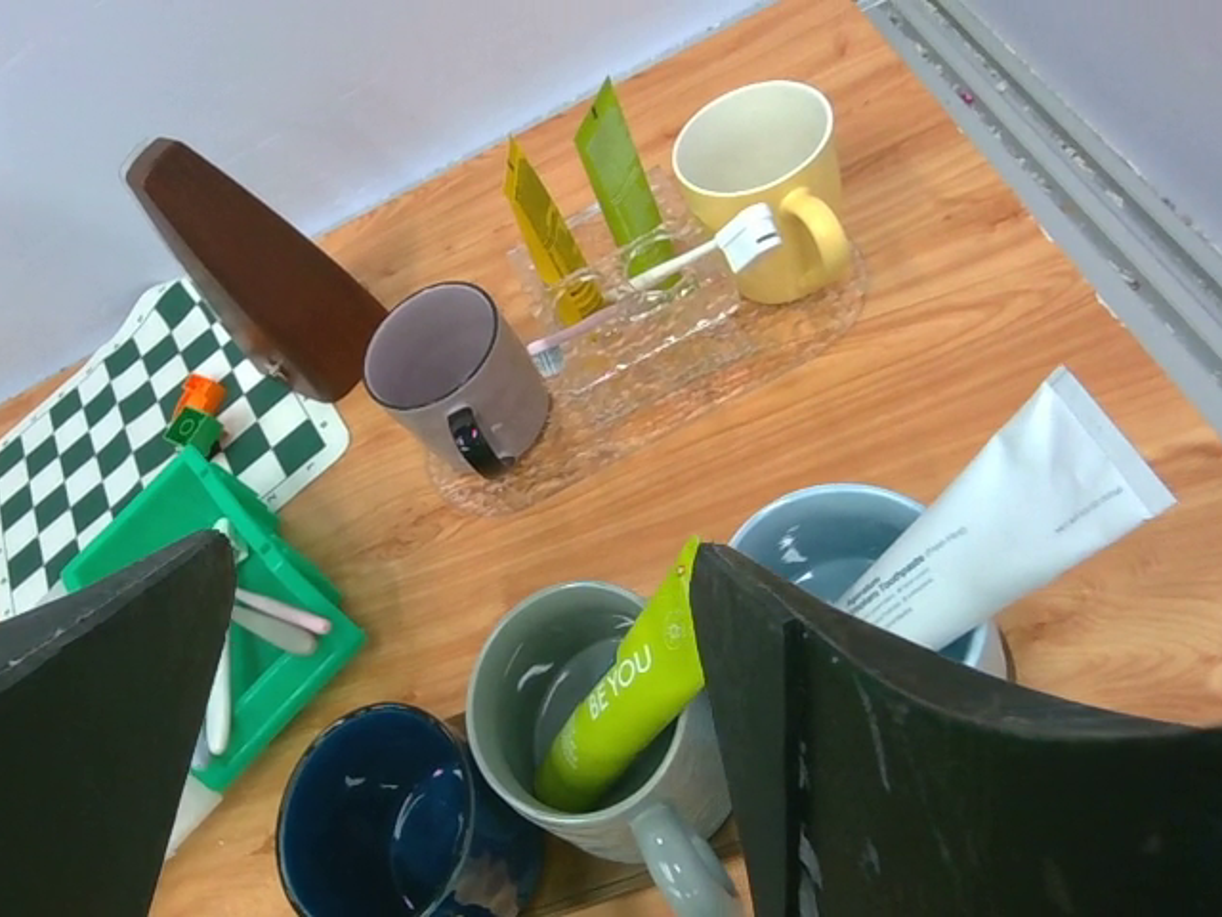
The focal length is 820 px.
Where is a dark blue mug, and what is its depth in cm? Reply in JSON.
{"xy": [386, 822], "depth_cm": 37.2}
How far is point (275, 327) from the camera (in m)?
0.565
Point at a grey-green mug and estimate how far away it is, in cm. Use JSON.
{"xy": [512, 694], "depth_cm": 34.6}
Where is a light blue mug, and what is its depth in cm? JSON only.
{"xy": [816, 545], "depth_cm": 31.6}
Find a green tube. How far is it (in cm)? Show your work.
Location: (634, 679)
Endpoints: (612, 664), (682, 712)
Size in the image = sqrt((682 - 612)^2 + (712 - 664)^2) = 85 px
Actual size ≈ 3.0 cm
Depth = focal length * actual size / size in the image = 820 * 3.0 / 85 = 28.9 cm
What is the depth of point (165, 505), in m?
0.542
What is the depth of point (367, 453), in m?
0.578
